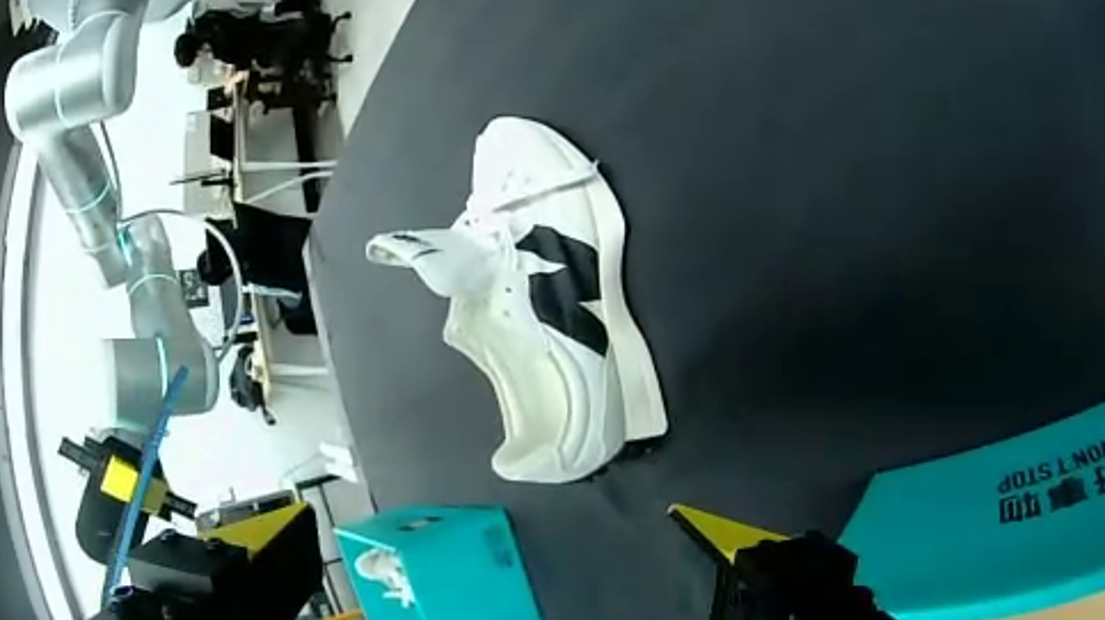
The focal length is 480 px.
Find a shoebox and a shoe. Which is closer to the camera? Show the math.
Shoebox: pixel (442, 589), depth ≈ 46.9 cm
Shoe: pixel (529, 264), depth ≈ 32.3 cm
Compare the depths: 32.3 < 46.9
Closer: shoe
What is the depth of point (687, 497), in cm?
32.5
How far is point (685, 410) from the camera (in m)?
0.320
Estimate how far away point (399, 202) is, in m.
0.649
